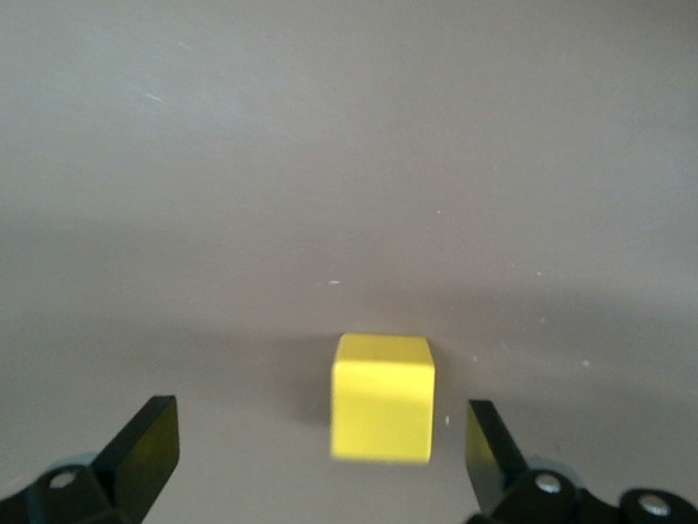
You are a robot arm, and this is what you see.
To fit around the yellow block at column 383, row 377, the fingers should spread 5.0 cm.
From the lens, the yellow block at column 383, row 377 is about 24.4 cm away.
